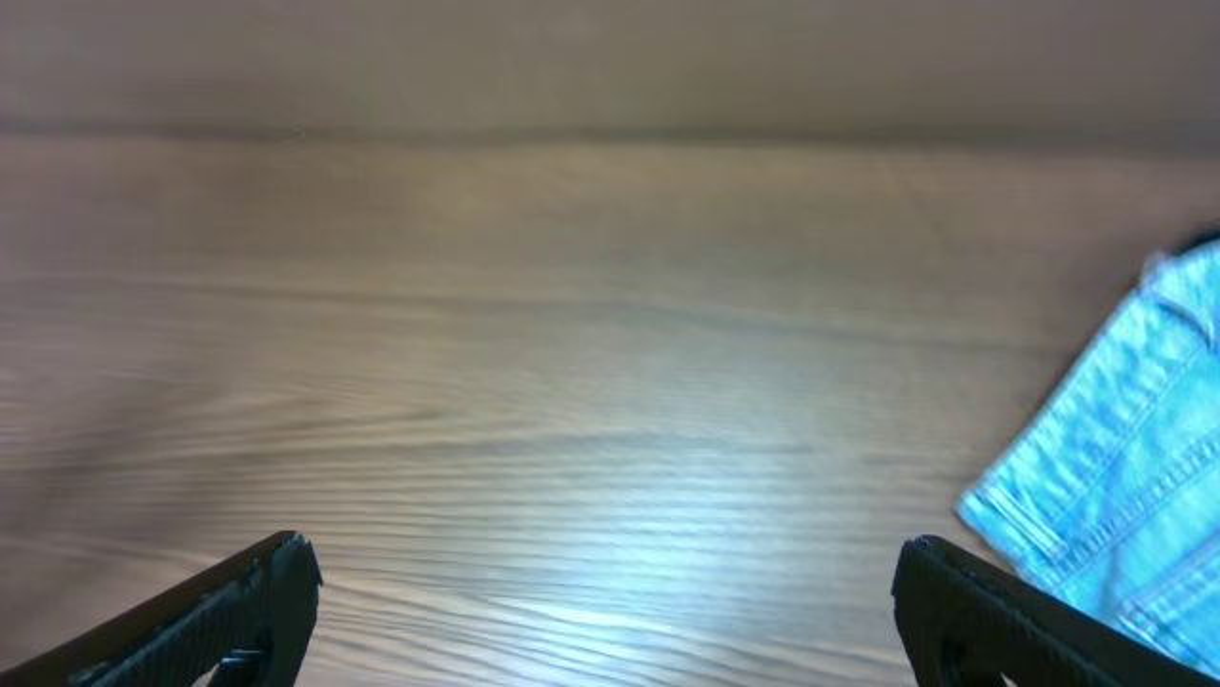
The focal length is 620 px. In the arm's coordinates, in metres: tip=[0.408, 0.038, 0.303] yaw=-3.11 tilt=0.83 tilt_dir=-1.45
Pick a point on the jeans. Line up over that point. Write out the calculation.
Jeans: pixel (1095, 502)
Where the gripper would land: (653, 593)
Offset right in the image ≈ 0.244 m
Offset up in the image ≈ 0.045 m
Image right, in the arm's axes = (cos(yaw), sin(yaw)) = (cos(-3.11), sin(-3.11)) = (-1.000, -0.032)
Image up, in the arm's axes = (-sin(yaw), cos(yaw)) = (0.032, -1.000)
Move = offset right × image right + offset up × image up = 0.244 × (-1.000, -0.032) + 0.045 × (0.032, -1.000) = (-0.243, -0.053) m
Target = tip + move = (0.408, 0.038) + (-0.243, -0.053) = (0.165, -0.015) m
Distance to move = √((-0.243)² + (-0.053)²) = 0.249 m
Lined up before the move (within 0.02 m)? 0.249 ≥ 0.02, so no
